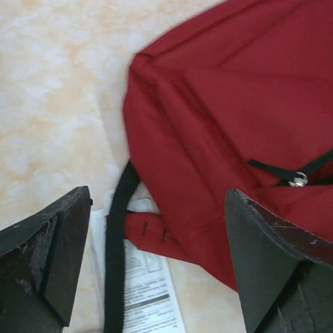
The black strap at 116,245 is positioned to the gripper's left.
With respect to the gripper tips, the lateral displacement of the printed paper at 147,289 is 9 mm to the left.
